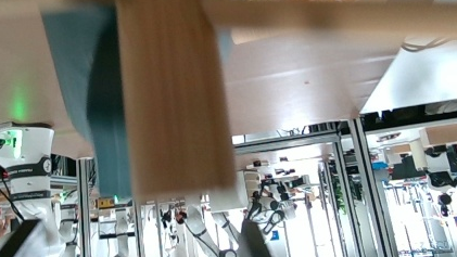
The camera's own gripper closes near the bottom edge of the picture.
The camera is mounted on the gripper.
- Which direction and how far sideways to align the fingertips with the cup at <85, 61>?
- Left: 0.014 m
